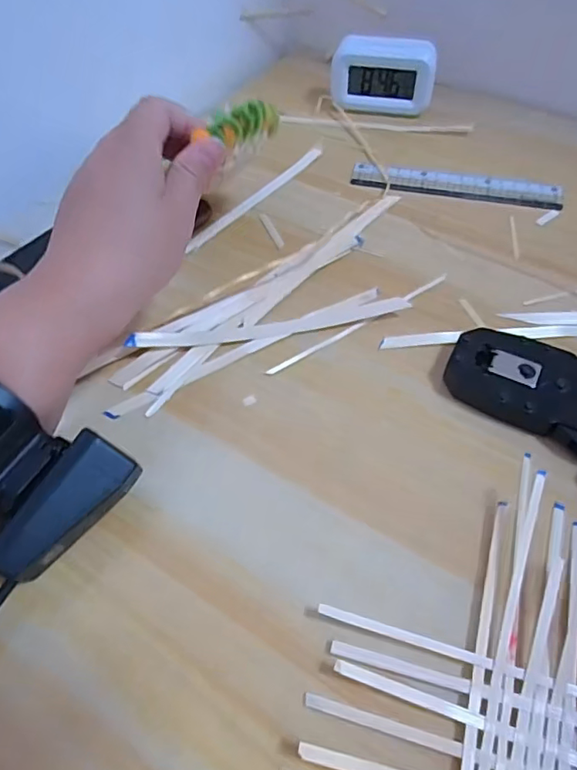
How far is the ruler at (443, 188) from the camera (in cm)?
42.3
